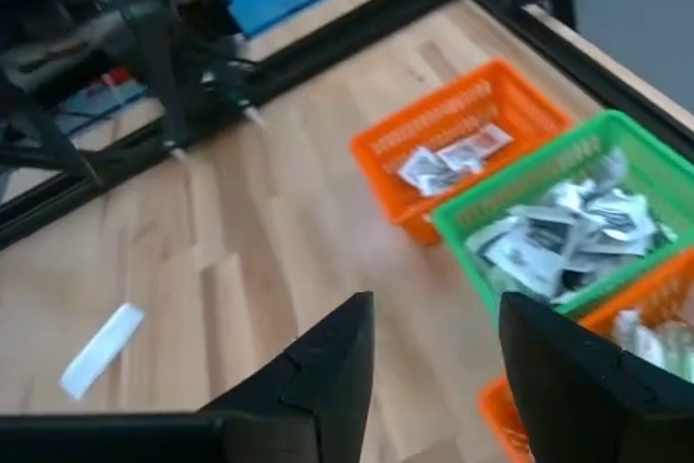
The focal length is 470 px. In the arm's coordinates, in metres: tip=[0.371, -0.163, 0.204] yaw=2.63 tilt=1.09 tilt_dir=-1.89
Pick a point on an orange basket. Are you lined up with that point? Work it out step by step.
Orange basket: at (492, 96)
Going straight down, the gripper lands: below the picture
Gap right in the picture ≈ 0.015 m
Gap up in the picture ≈ 0.307 m
Picture right, in the arm's axes = (cos(yaw), sin(yaw)) = (cos(2.63), sin(2.63)) = (-0.872, 0.490)
Picture up, in the arm's axes = (-sin(yaw), cos(yaw)) = (-0.490, -0.872)
Move = gap right · picture right + gap up · picture up = 0.015 · (-0.872, 0.490) + 0.307 · (-0.490, -0.872) = (-0.164, -0.260) m
New position = tip + move = (0.371, -0.163) + (-0.164, -0.260) = (0.207, -0.423) m
Distance to move = √((-0.164)² + (-0.260)²) = 0.307 m
Lined up (within 0.02 m)? 0.307 ≥ 0.02, so no
